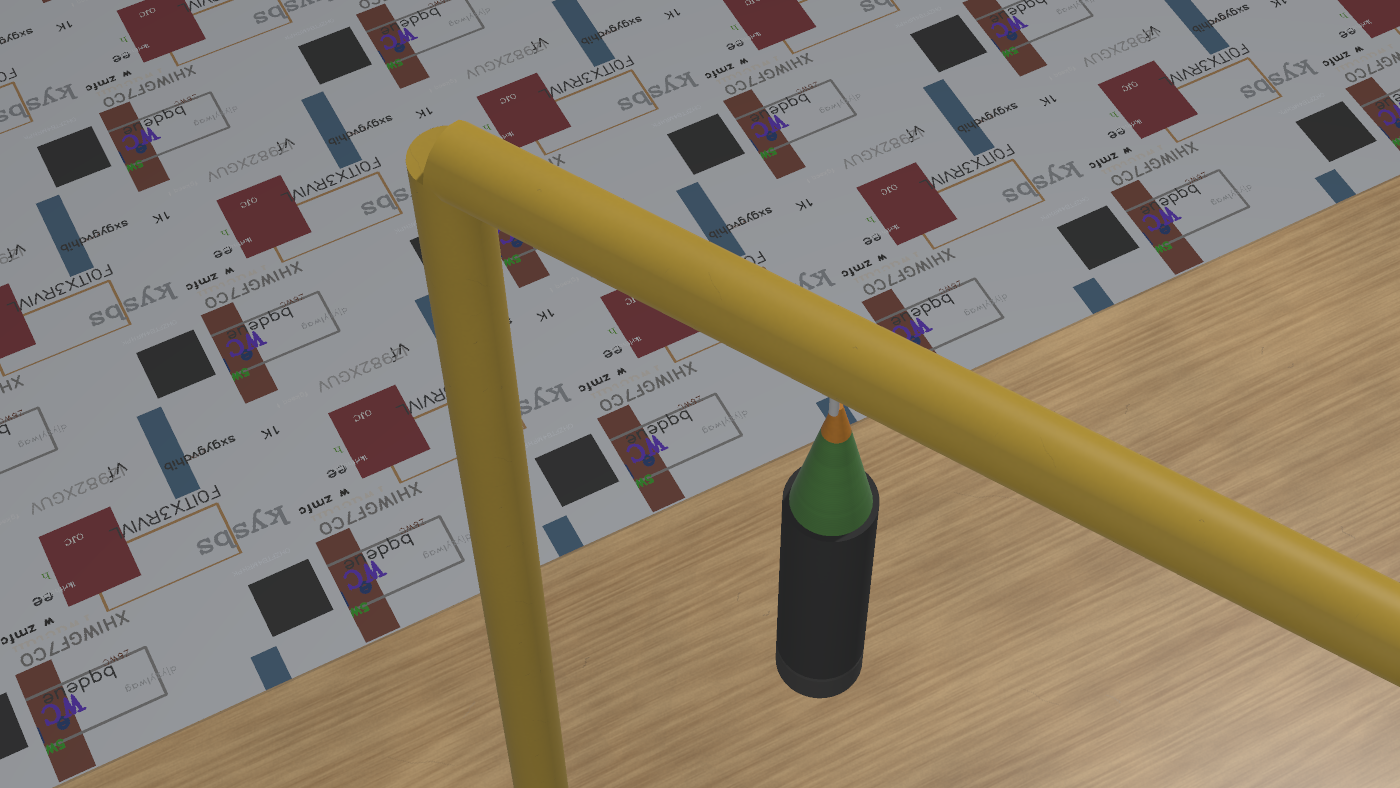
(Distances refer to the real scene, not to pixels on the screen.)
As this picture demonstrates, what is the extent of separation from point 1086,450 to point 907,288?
1.611 meters

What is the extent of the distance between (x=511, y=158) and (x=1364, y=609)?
14.1cm

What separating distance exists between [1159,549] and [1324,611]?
0.024 meters

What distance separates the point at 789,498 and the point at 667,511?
48.3 cm

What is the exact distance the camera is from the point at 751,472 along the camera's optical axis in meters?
0.882

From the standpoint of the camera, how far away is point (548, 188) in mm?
365

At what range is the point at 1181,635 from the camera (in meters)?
0.845

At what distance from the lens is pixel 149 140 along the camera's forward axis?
2.032 metres

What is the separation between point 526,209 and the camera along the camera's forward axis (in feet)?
1.199

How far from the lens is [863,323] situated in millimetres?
352

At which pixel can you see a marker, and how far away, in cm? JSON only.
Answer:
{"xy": [826, 564], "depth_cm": 39.4}

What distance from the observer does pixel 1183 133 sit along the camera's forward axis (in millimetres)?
2028

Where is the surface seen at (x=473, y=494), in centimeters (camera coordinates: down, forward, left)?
(1.9, 45.1, 4.2)

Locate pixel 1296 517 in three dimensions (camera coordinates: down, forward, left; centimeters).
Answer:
(4.4, 87.0, -21.4)

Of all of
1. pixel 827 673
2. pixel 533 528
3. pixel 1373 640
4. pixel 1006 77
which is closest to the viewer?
pixel 1373 640

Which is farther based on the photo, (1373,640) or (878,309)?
(878,309)

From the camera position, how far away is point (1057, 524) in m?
0.870

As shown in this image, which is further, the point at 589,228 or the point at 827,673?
the point at 827,673
